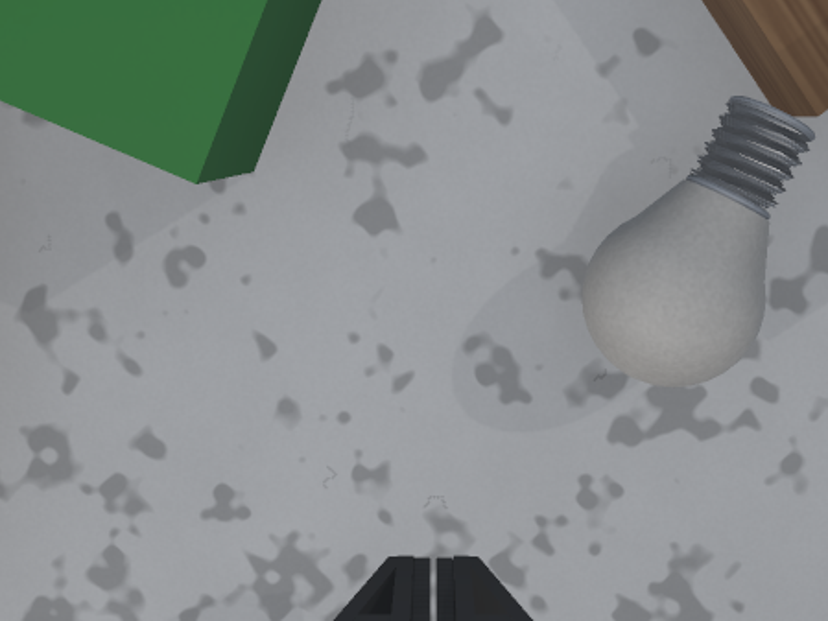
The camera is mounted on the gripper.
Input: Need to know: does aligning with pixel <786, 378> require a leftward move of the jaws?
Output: no
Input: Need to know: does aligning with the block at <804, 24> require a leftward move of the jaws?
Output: no
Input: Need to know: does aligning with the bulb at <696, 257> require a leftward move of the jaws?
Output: no
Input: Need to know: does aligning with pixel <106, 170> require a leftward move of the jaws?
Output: yes
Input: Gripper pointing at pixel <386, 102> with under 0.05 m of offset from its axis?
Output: no
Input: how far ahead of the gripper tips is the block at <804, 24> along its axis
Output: 1.1 cm
